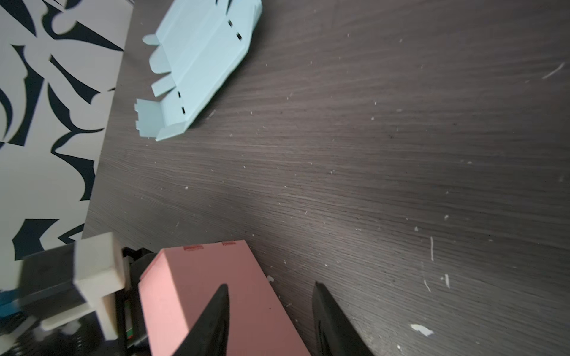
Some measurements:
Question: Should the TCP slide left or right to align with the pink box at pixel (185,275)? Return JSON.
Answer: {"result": "left"}

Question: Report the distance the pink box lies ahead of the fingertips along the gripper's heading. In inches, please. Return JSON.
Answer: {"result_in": 2.0}

